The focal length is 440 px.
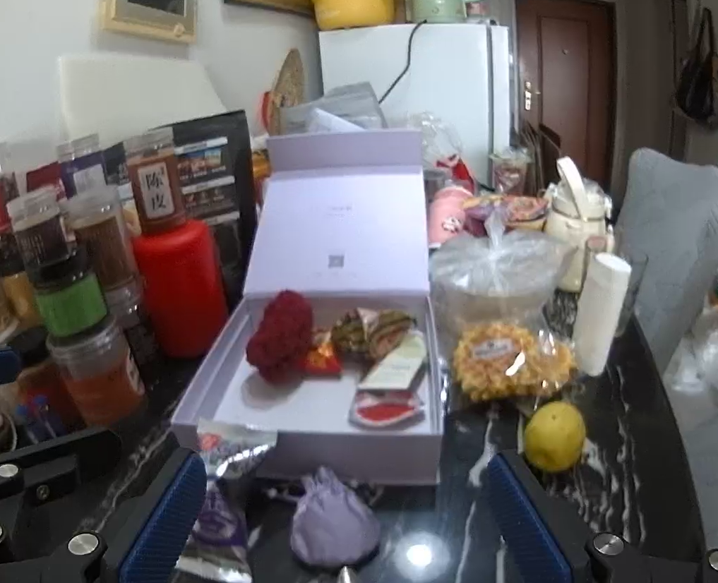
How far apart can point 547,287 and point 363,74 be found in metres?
0.879

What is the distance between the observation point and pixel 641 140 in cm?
275.0

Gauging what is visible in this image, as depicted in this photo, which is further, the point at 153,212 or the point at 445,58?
the point at 445,58

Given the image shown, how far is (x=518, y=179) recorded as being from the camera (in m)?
0.875

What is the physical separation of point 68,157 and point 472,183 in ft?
2.483

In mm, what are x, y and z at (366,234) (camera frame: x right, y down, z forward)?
(10, -71, 542)

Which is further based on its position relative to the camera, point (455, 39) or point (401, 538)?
point (455, 39)

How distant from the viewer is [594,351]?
419 millimetres

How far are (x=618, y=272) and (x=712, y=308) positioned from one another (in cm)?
165.0

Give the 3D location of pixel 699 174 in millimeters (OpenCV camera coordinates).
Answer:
(654, -244, 627)

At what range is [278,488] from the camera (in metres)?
0.324

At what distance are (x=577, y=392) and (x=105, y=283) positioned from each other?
1.657 ft

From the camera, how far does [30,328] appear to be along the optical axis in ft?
1.237

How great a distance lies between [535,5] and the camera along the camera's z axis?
2.957m

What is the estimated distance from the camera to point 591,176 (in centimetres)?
349.0

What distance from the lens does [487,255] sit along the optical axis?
471 mm

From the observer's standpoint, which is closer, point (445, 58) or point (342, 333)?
point (342, 333)

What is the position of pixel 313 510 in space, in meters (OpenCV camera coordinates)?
(-0.031, 0.151, 0.273)

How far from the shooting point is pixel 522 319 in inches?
17.06

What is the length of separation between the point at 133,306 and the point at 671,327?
779mm

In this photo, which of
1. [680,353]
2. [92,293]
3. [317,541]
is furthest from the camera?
[680,353]

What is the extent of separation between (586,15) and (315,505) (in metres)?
4.135

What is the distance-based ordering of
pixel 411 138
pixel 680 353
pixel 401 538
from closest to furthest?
pixel 401 538 → pixel 411 138 → pixel 680 353
